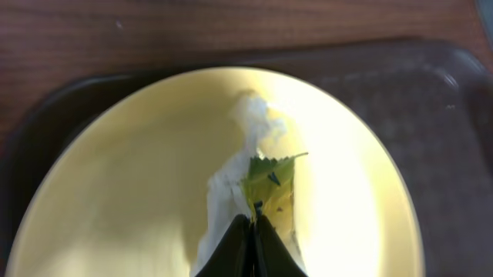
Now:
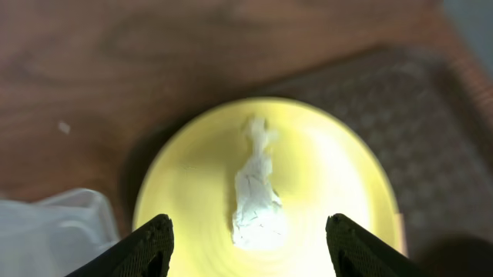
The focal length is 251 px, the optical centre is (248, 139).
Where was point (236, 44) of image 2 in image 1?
out of view
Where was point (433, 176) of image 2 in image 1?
[451, 210]
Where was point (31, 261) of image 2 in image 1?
out of view
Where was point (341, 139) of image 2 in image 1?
[365, 149]
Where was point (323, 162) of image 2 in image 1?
[334, 176]
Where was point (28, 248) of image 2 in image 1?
out of view
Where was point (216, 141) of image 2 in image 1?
[186, 120]
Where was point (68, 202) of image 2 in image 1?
out of view
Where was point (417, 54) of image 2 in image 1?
[451, 58]
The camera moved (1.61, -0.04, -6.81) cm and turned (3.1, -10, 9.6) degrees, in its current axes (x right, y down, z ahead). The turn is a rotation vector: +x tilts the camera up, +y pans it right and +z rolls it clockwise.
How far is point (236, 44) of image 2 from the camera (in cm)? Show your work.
Same point in image 1: out of view, so can't triangulate
Depth ≈ 23.7 cm
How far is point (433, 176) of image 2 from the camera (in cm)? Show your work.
Same point in image 1: (451, 210)
Lens distortion: small
Corrected for the turn = (451, 210) rotated by (-3.1, 10, -9.6) degrees = (554, 193)
Parallax in x = 554 − 433 = 121 px
Pixels from centre = 554 − 248 = 306 px
Depth = (focal length × move right − pixels from centre × move ahead) ÷ parallax = (251 × 1.61 − 306 × (-6.81)) ÷ 121 = (404.11 − (-2083.86)) ÷ 121 = 2487.97 ÷ 121 = 20.6 cm
